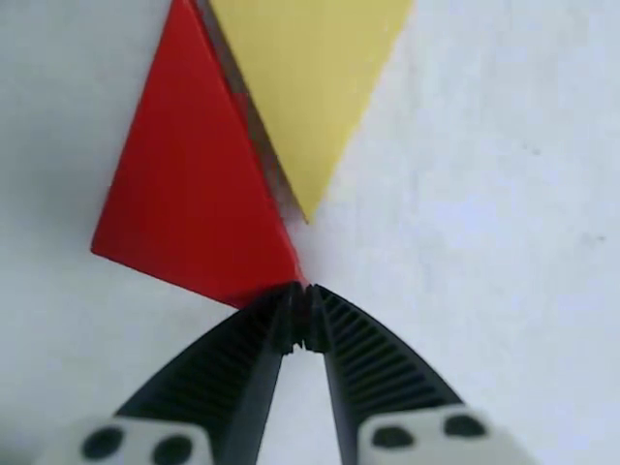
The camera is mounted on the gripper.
distance between the surface at <222, 224> and the surface at <357, 166> ... 3.7 centimetres
the surface at <142, 40> distance from viewpoint ... 9.5 centimetres
camera range to the surface at <188, 42> ... 9.6 centimetres
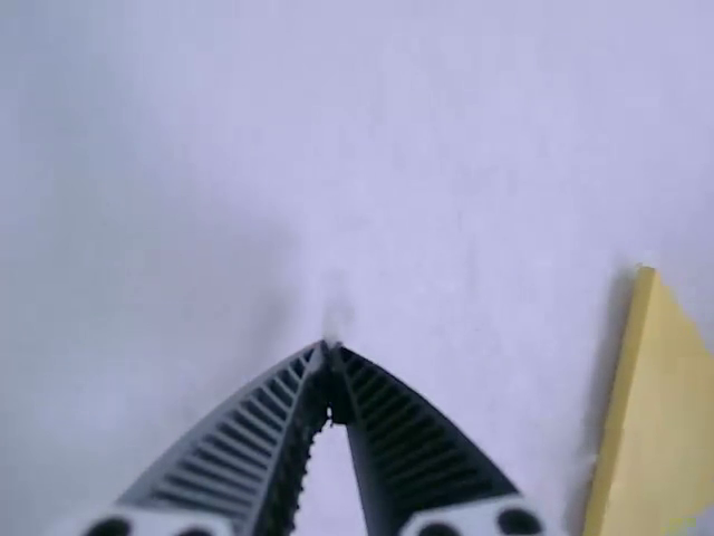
distance between the surface at <475, 431> and the surface at <172, 162> ... 11.9 centimetres
the surface at <150, 476> distance from viewpoint ... 8.9 centimetres
camera range to the surface at <610, 350> ... 15.3 centimetres
